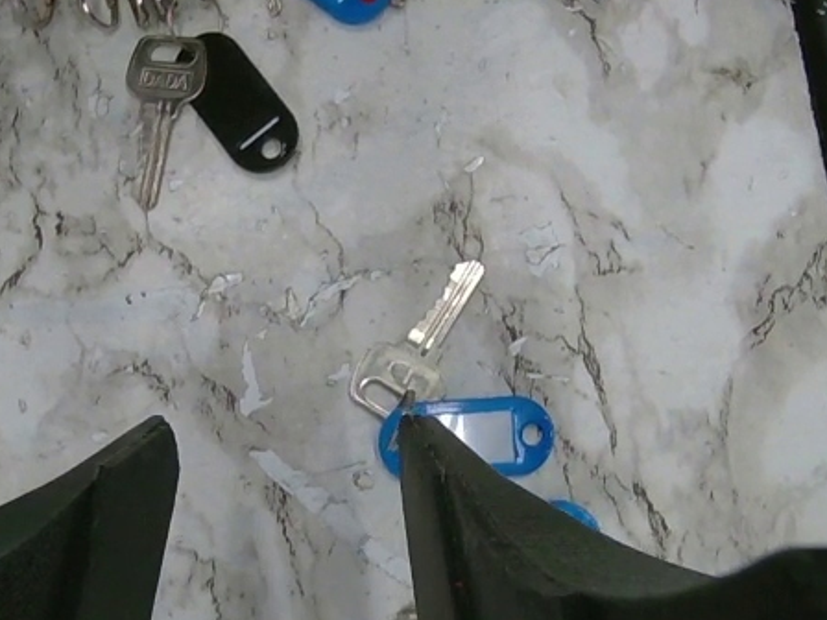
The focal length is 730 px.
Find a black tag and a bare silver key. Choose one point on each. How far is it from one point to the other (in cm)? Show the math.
Black tag: pixel (239, 107), depth: about 21.1 cm
Bare silver key: pixel (165, 76), depth: about 21.4 cm
Gap in the image plane: about 2.5 cm
Depth gap = 21.4 - 21.1 = 0.3 cm
Straight-line distance = sqrt(gap in the image plane^2 + depth gap^2) = sqrt(2.5^2 + 0.3^2) = 2.5 cm
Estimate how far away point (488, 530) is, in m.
0.087
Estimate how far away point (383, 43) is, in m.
0.219
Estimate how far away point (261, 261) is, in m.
0.209
